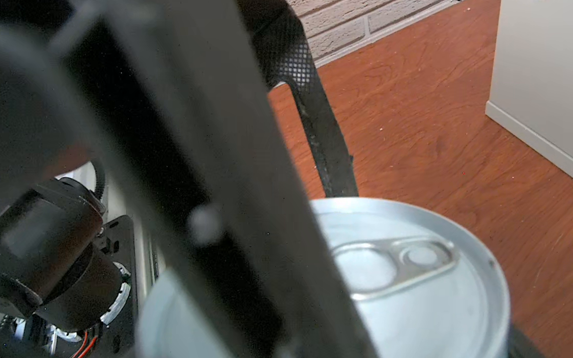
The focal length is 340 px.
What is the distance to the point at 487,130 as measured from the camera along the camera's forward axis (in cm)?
39.4

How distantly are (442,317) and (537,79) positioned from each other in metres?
0.35

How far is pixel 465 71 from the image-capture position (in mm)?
476

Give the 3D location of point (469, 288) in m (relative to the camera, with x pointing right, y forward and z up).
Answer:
(0.039, 0.072, -0.022)

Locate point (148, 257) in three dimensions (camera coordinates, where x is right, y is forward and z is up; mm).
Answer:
(-145, 411, -74)

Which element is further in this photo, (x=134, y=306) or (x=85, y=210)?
(x=134, y=306)

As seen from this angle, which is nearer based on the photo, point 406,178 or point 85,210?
point 85,210

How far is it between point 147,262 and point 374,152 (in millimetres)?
280

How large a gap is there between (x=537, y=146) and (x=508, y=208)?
0.283 feet

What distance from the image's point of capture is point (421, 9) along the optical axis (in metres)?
0.70

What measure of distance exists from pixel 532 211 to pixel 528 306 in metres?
0.09

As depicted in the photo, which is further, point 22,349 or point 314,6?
point 314,6

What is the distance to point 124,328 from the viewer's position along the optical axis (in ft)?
1.20

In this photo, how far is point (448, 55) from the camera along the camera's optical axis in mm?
514

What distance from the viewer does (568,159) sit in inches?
12.54

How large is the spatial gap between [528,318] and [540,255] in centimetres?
5.6

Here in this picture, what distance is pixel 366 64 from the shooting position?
0.56 metres

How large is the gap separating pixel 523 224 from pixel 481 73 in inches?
9.77

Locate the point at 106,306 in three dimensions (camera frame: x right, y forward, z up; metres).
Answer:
(-0.169, 0.379, -0.110)

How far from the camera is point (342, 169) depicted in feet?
0.37

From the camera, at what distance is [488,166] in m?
0.36

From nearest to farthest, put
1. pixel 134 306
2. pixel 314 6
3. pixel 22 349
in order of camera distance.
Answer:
pixel 22 349 < pixel 134 306 < pixel 314 6

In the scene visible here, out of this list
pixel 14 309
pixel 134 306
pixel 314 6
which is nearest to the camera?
pixel 14 309
